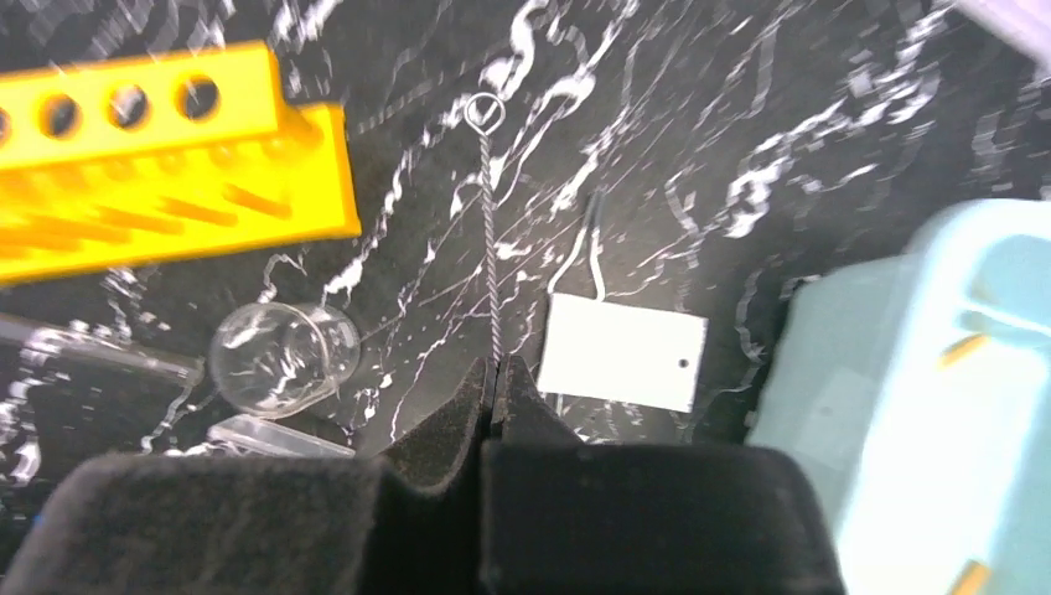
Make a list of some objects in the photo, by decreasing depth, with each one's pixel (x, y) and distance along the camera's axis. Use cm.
clear test tube: [41, 339], 33.2 cm
white rectangular plate: [607, 351], 32.6 cm
yellow test tube rack: [294, 163], 31.7 cm
light blue plastic bin: [911, 389], 18.9 cm

